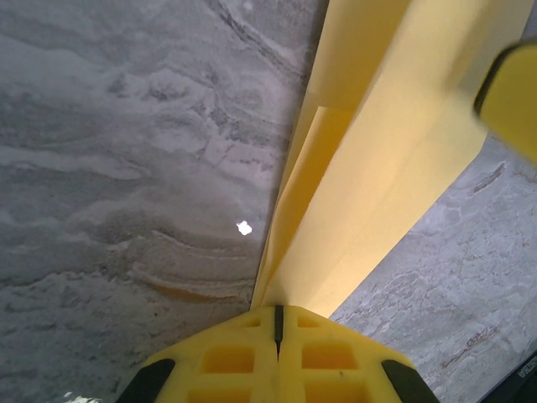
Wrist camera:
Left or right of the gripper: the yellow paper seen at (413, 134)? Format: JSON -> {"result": "right"}
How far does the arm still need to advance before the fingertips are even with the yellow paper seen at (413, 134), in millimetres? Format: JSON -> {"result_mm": 24}
